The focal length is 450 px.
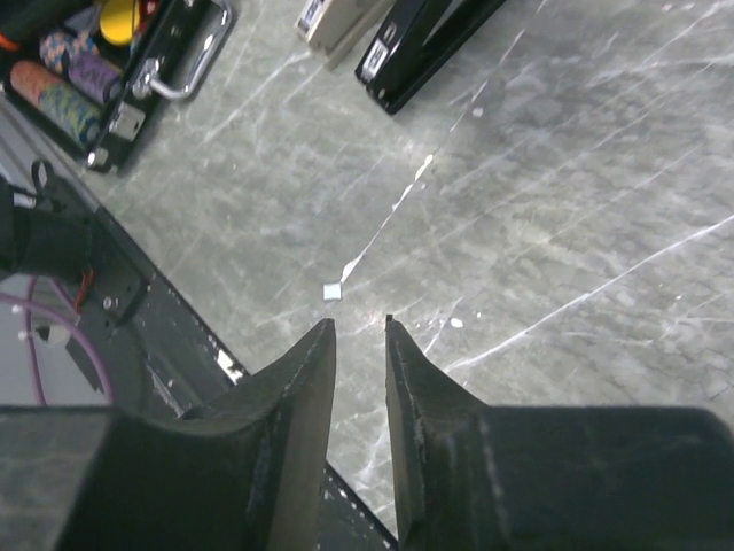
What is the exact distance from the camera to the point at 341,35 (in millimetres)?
345

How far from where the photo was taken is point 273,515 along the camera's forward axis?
6.6 centimetres

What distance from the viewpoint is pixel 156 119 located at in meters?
0.44

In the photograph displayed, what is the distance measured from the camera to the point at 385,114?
1.096 ft

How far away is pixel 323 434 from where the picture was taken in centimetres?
11.8

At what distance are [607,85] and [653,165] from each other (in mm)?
58

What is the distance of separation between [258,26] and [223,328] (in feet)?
0.88

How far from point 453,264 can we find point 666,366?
5.22 inches

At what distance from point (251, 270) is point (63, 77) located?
1.002 ft

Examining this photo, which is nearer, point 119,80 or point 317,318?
point 317,318

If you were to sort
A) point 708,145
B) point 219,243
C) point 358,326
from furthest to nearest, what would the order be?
point 219,243, point 358,326, point 708,145

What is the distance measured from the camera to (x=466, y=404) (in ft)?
0.26

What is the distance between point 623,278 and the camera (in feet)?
0.84

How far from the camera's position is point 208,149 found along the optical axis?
0.40 meters

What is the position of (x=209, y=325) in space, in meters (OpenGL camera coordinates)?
(-0.139, -0.043, -0.376)

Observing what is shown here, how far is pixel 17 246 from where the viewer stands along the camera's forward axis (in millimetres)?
374

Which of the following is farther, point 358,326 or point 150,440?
point 358,326

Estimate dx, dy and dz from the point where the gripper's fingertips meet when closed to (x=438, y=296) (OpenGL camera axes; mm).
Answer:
(47, 3, -149)

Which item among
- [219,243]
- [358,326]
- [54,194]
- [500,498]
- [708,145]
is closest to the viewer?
[500,498]

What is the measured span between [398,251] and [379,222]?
27mm

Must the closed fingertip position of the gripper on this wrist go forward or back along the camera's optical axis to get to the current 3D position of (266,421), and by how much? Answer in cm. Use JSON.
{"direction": "back", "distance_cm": 8.1}

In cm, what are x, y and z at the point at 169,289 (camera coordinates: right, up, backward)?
(-18.3, -1.5, -39.9)

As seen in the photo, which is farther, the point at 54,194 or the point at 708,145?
the point at 54,194

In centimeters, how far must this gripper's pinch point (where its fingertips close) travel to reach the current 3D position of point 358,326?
17.1

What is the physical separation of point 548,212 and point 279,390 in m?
0.24

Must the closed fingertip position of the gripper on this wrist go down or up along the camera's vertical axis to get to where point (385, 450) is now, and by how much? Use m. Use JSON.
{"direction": "down", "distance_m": 0.099}

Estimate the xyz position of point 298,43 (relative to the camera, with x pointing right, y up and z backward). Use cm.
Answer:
(-6.5, 19.4, -37.7)
